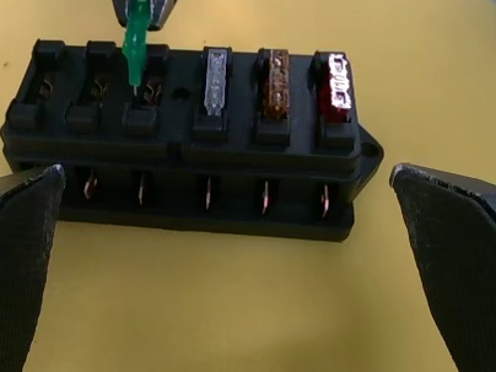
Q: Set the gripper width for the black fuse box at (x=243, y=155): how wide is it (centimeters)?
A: It's about 5.1 cm across.
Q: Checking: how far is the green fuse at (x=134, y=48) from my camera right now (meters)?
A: 0.126 m from the camera.
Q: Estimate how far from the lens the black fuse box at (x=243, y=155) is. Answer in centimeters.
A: Close to 12.3 cm.
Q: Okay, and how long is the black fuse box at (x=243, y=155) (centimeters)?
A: Estimated 10.8 cm.
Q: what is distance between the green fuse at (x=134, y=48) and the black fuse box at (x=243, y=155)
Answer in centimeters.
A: 3.9 cm
